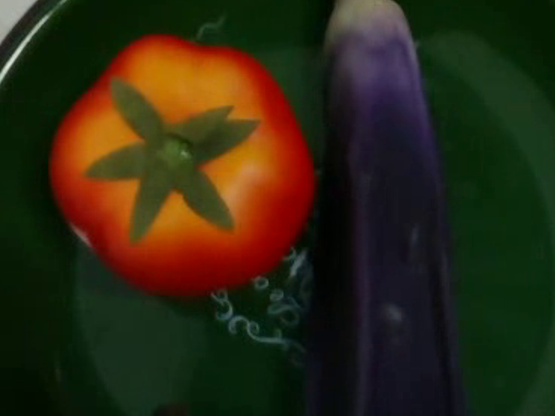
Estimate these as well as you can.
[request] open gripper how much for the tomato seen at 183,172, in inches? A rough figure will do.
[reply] 3
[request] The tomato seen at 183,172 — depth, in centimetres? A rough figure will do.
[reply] 24
